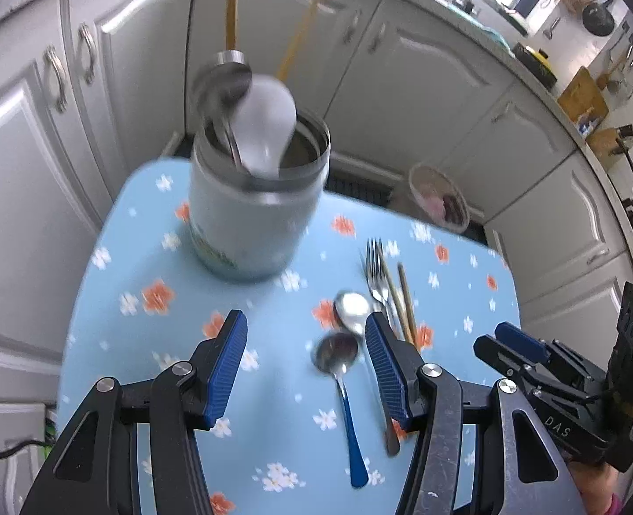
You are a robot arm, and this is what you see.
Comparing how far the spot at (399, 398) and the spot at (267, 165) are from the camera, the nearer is the spot at (399, 398).
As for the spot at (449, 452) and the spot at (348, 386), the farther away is the spot at (348, 386).
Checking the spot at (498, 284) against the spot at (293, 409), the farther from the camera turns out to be the spot at (498, 284).
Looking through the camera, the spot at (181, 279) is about 8.7 inches away.
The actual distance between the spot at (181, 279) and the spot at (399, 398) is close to 8.2 inches.
